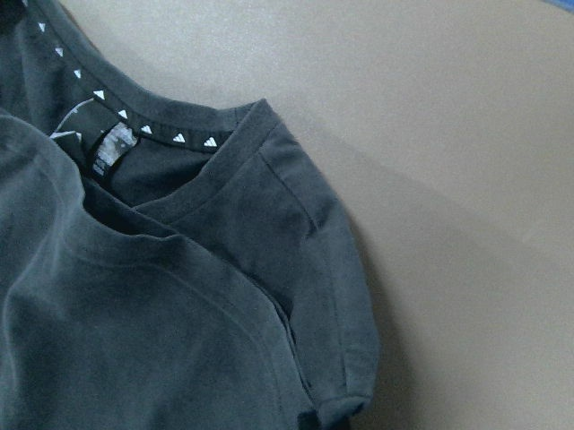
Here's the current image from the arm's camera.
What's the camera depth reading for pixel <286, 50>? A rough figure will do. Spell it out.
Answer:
twenty-two centimetres
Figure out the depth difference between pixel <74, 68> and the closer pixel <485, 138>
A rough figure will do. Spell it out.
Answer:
five centimetres
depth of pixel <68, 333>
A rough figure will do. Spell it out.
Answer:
twenty-two centimetres
